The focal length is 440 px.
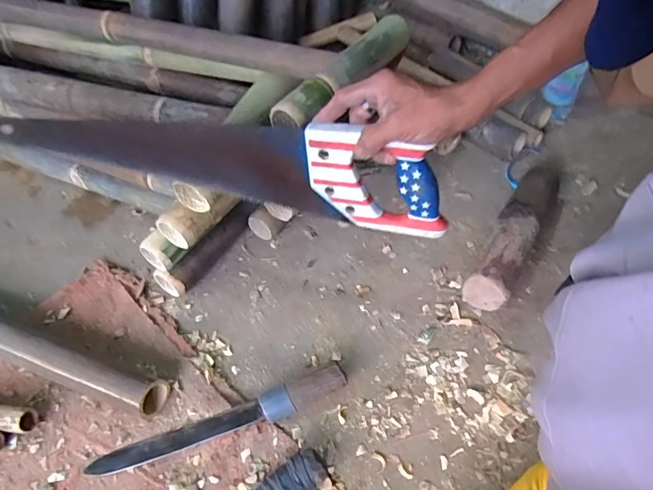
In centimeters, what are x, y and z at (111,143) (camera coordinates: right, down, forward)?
(-23.0, -10.6, 50.4)

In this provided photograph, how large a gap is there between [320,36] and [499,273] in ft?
2.42

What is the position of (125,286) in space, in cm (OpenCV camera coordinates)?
(-30.5, 6.6, 69.0)

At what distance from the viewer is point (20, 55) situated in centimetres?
97.6

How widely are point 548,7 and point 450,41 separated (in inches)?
7.36

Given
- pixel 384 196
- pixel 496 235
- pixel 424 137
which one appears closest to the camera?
pixel 424 137

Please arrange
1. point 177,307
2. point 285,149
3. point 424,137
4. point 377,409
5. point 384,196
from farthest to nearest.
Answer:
point 384,196, point 177,307, point 377,409, point 285,149, point 424,137

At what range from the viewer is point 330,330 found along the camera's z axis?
2.006 ft

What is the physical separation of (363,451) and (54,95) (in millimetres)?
683

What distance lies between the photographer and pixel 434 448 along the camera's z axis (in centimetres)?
50.0

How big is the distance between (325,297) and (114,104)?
1.343ft

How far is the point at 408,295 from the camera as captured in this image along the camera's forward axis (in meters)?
0.64

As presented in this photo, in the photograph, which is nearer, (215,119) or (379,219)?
(379,219)

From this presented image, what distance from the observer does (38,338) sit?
23.21 inches

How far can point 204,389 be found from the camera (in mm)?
560

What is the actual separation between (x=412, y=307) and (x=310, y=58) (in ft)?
1.16

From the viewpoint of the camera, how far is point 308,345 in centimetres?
60.1

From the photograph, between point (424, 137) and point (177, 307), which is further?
point (177, 307)

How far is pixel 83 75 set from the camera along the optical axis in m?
0.92

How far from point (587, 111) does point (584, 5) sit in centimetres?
60.4

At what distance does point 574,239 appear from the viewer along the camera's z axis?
630 millimetres

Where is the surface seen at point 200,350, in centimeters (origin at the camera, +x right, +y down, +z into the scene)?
(-17.2, 14.7, 60.7)
